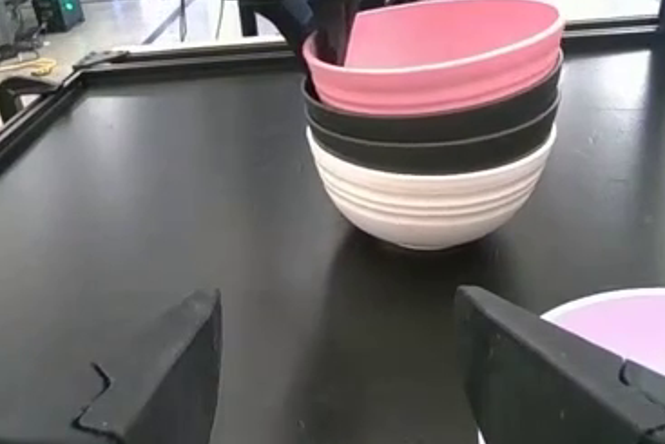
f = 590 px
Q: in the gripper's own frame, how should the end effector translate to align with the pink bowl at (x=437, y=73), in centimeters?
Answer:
6.0 cm to the right and 2.4 cm up, then it's aligned.
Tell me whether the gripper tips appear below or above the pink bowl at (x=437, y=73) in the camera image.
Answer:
The gripper tips appear below the pink bowl at (x=437, y=73) in the camera image.
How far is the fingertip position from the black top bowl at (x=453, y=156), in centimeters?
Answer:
It measures 20.7 cm.
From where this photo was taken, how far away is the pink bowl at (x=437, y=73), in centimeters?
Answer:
It's 27.7 cm away.
